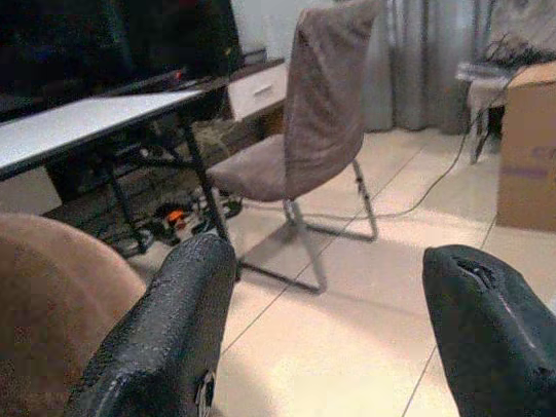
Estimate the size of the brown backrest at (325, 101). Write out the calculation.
True size: about 48.6 cm
Opposite edges: (316, 186), (337, 4)
Size in the image = sqrt((337 - 316)^2 + (186 - 4)^2) = 183 px
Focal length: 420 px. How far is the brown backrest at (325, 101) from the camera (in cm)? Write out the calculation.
Depth = focal length * true size / size in the image = 420 * 48.6 / 183 = 111.5 cm
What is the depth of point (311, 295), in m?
1.385
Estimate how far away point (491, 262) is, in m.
0.081
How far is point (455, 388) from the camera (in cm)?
8.9
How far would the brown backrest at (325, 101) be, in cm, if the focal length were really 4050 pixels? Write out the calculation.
Depth = focal length * true size / size in the image = 4050 * 48.6 / 183 = 1075.6 cm
